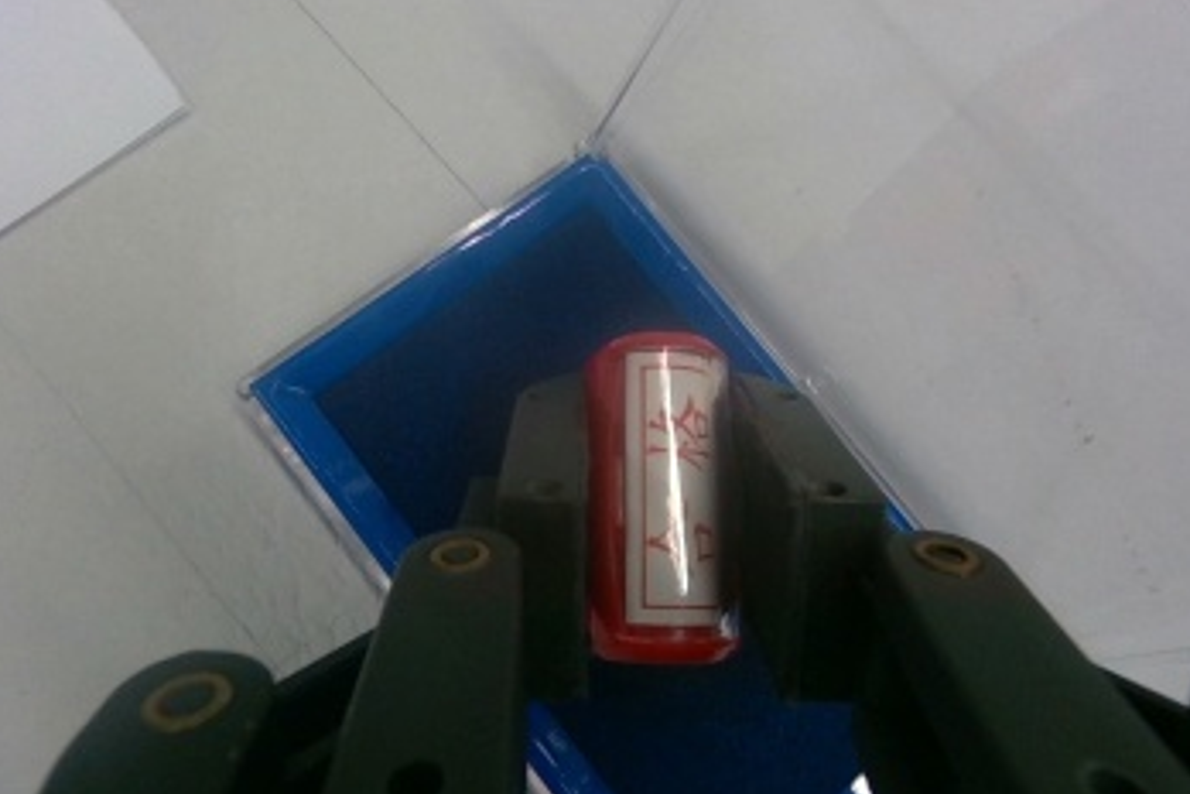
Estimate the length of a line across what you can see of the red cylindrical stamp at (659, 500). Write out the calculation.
Real span ~ 3.9 cm
Endpoints: (653, 333), (665, 661)
Span in the image = sqrt((665 - 653)**2 + (661 - 333)**2) = 328 px
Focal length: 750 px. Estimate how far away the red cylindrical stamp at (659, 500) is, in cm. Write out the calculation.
Depth = focal length * real span / span in the image = 750 * 3.9 / 328 = 8.9 cm
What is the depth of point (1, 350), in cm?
14.7
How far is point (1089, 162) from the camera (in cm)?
18.6
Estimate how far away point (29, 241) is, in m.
0.152
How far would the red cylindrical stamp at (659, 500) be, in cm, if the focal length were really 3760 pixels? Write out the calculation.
Depth = focal length * real span / span in the image = 3760 * 3.9 / 328 = 44.7 cm
